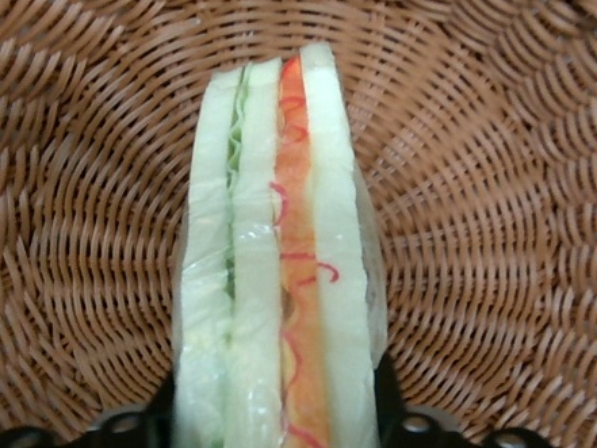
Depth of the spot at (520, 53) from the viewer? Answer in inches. 7 in
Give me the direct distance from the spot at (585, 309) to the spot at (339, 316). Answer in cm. 12 cm
